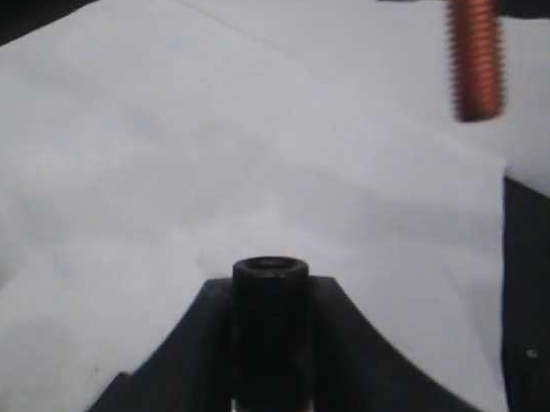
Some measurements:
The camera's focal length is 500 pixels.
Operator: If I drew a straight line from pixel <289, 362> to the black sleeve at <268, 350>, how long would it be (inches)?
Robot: They're about 0.2 inches apart.
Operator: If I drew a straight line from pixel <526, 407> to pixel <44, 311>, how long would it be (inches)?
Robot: They're about 14.9 inches apart.
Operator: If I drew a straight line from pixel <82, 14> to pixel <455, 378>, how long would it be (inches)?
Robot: They're about 21.6 inches apart.
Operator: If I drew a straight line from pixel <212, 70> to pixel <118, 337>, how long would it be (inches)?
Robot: They're about 13.6 inches apart.
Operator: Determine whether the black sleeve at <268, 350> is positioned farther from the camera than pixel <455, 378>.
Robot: No.
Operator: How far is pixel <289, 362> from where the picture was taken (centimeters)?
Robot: Pixel <289, 362> sits about 10.6 centimeters away.
